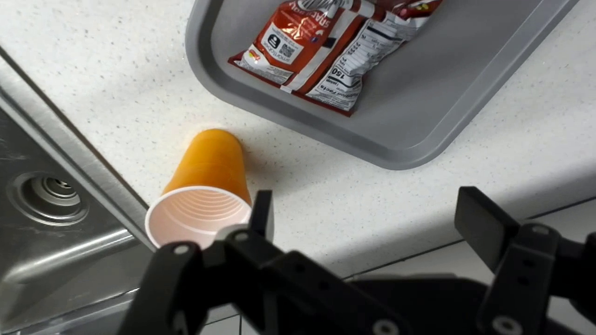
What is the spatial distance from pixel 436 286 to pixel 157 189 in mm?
386

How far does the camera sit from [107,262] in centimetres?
49.7

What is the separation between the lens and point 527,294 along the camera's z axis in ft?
0.269

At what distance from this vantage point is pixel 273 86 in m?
0.346

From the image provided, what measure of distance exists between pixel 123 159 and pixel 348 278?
38.2 cm

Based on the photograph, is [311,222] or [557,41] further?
[311,222]

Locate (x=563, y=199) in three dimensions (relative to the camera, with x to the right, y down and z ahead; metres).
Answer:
(0.386, 0.047, 0.501)

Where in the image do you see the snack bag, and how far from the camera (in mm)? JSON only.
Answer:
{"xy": [321, 50], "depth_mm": 278}

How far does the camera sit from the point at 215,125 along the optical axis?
1.221 feet

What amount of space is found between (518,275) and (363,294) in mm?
43

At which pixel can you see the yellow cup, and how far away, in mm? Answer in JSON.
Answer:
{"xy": [209, 162], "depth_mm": 309}

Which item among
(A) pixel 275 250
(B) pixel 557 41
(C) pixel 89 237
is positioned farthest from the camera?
(C) pixel 89 237

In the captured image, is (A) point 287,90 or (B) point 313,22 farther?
(A) point 287,90

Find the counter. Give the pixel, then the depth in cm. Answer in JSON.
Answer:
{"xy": [317, 216], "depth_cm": 47.0}

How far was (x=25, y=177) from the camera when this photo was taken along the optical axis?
1.314ft

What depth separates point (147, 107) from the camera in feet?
1.157

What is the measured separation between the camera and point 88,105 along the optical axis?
34.7 centimetres

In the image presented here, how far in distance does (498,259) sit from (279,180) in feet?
1.031

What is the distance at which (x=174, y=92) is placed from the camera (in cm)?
34.6

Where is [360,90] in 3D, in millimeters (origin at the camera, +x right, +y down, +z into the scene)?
(59, -75, 331)
